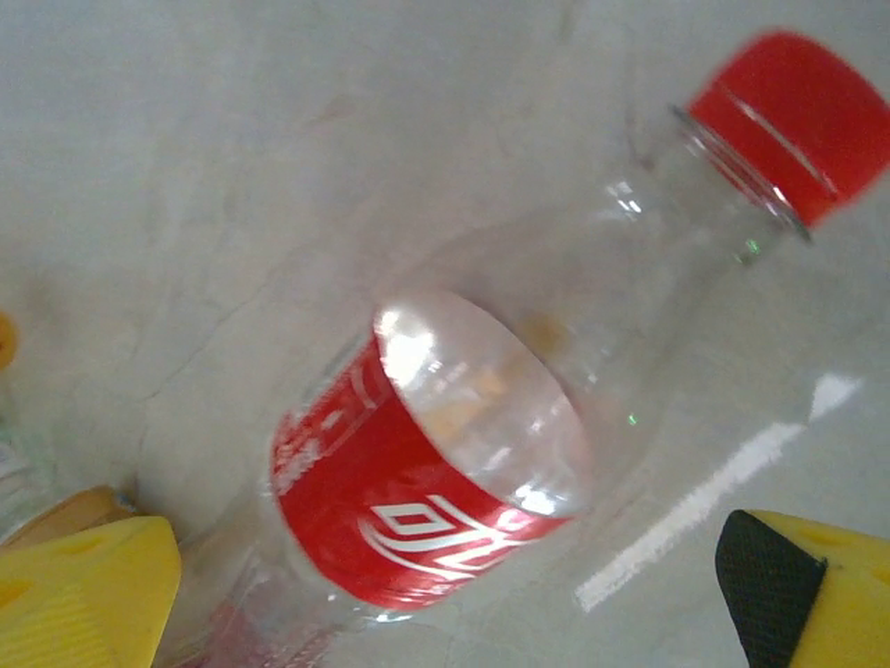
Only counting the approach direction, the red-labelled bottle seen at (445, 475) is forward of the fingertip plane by 0.9 cm.
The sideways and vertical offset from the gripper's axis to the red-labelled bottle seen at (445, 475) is 0.0 cm to the left and 0.7 cm up.
